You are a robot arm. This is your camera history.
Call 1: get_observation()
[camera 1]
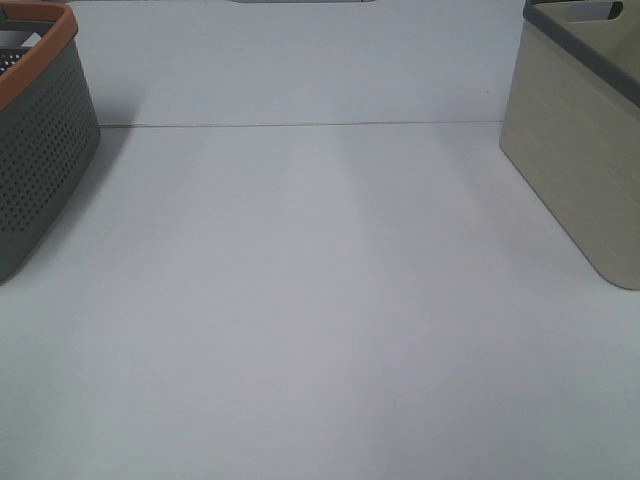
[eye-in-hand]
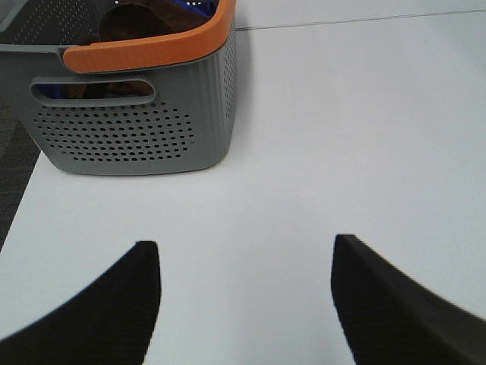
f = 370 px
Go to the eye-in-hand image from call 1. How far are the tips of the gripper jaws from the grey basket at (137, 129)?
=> 317 mm
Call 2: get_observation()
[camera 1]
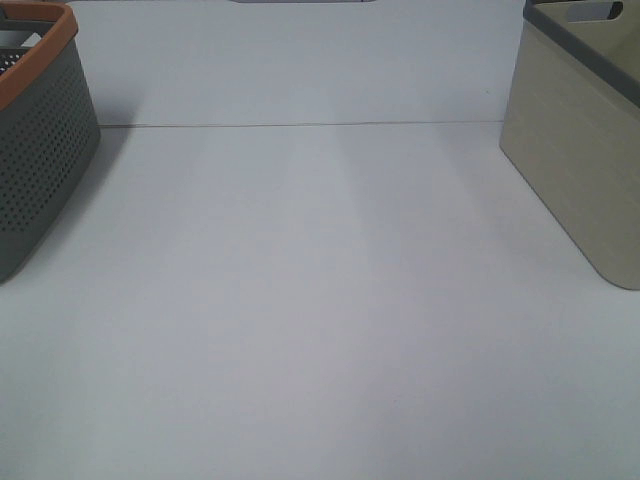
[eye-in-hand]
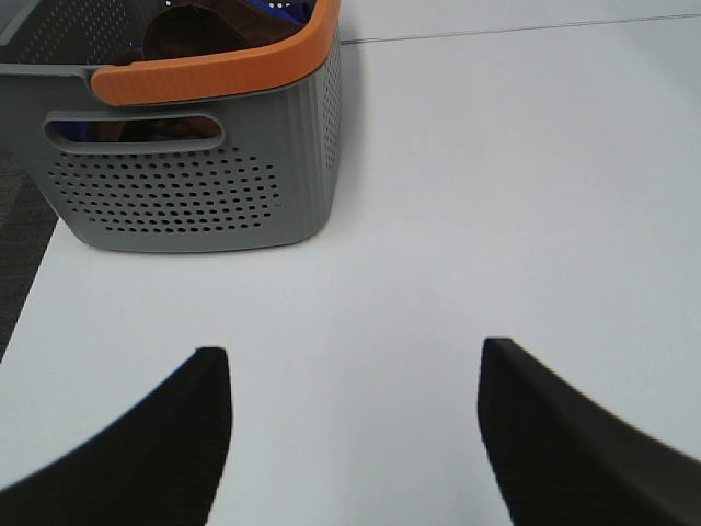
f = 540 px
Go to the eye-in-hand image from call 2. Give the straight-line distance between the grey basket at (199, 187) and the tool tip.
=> 316 mm
